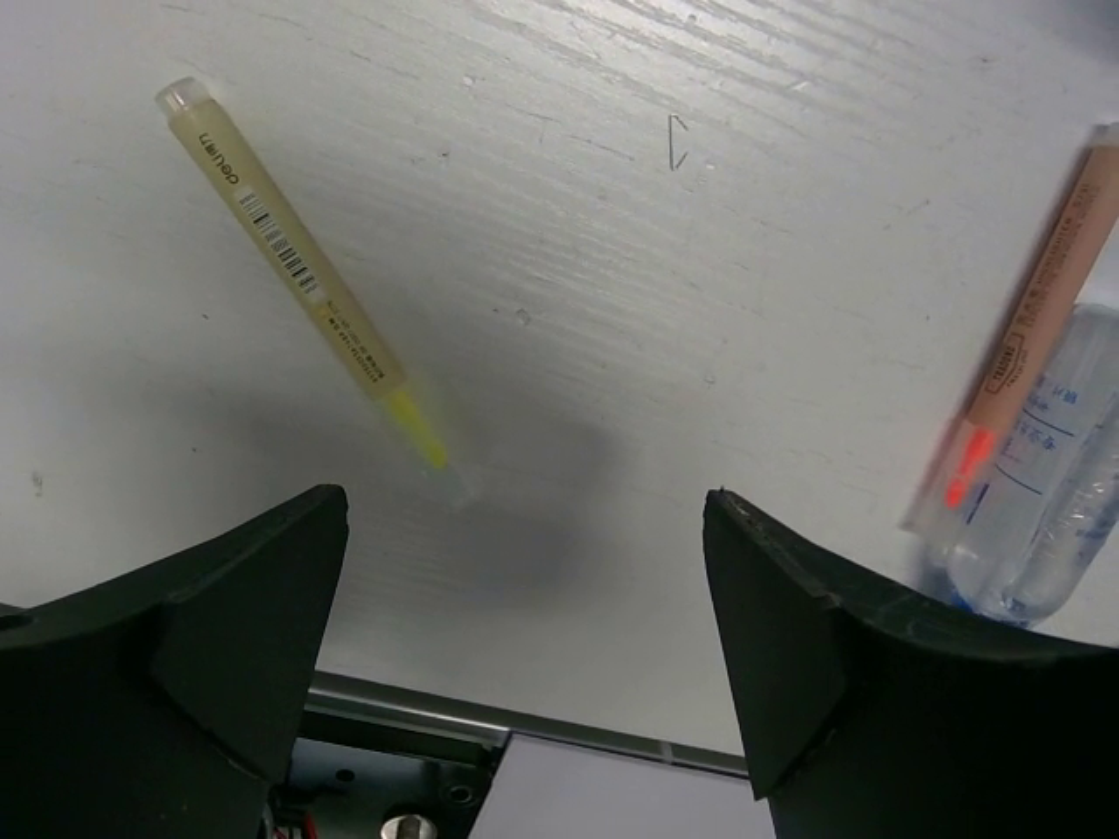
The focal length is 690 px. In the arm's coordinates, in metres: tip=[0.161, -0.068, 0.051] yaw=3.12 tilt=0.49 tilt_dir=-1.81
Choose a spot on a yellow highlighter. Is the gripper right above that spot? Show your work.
Yellow highlighter: pixel (200, 121)
Where the gripper would land: (510, 425)
Gap right in the picture ≈ -0.065 m
Gap up in the picture ≈ 0.078 m
Picture right, in the arm's axes = (cos(yaw), sin(yaw)) = (cos(3.12), sin(3.12)) = (-1.000, 0.022)
Picture up, in the arm's axes = (-sin(yaw), cos(yaw)) = (-0.022, -1.000)
Move = gap right · picture right + gap up · picture up = -0.065 · (-1.000, 0.022) + 0.078 · (-0.022, -1.000) = (0.063, -0.079) m
New position = tip + move = (0.161, -0.068) + (0.063, -0.079) = (0.224, -0.147) m
Distance to move = √(0.063² + (-0.079)²) = 0.101 m
Lined up (within 0.02 m)? 0.101 ≥ 0.02, so no
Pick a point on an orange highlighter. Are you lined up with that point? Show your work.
Orange highlighter: pixel (1086, 222)
Where the gripper would land: (510, 425)
Gap right in the picture ≈ 0.144 m
Gap up in the picture ≈ 0.053 m
Picture right, in the arm's axes = (cos(yaw), sin(yaw)) = (cos(3.12), sin(3.12)) = (-1.000, 0.022)
Picture up, in the arm's axes = (-sin(yaw), cos(yaw)) = (-0.022, -1.000)
Move = gap right · picture right + gap up · picture up = 0.144 · (-1.000, 0.022) + 0.053 · (-0.022, -1.000) = (-0.145, -0.050) m
New position = tip + move = (0.161, -0.068) + (-0.145, -0.050) = (0.016, -0.118) m
Distance to move = √((-0.145)² + (-0.050)²) = 0.153 m
Lined up (within 0.02 m)? 0.153 ≥ 0.02, so no
